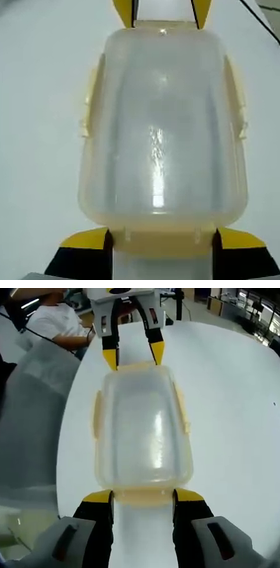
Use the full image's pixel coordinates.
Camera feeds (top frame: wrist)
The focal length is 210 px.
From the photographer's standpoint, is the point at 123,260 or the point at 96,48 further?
the point at 96,48

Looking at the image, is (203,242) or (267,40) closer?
(203,242)

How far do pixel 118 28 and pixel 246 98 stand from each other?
0.698 feet

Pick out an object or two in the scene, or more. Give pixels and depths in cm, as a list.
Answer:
- yellow latch [162, 241]: 10.7 cm

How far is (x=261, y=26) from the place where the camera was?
275 millimetres

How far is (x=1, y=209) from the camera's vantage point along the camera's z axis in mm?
198

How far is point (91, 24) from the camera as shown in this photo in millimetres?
301

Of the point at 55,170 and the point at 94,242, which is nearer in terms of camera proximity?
the point at 94,242

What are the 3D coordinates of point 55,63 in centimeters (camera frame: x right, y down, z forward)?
(-12.4, -10.7, 27.2)

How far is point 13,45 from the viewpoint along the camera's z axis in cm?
31.1

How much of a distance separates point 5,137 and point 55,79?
0.102 m

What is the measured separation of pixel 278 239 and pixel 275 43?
0.286 metres

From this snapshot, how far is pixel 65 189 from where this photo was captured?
0.658 feet

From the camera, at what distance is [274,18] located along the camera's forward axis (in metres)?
1.442

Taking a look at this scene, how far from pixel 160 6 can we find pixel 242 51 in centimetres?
16.2

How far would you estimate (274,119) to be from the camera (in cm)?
20.8

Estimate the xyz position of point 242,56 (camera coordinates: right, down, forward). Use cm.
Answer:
(13.9, -11.5, 24.9)

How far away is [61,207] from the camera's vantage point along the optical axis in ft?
0.637
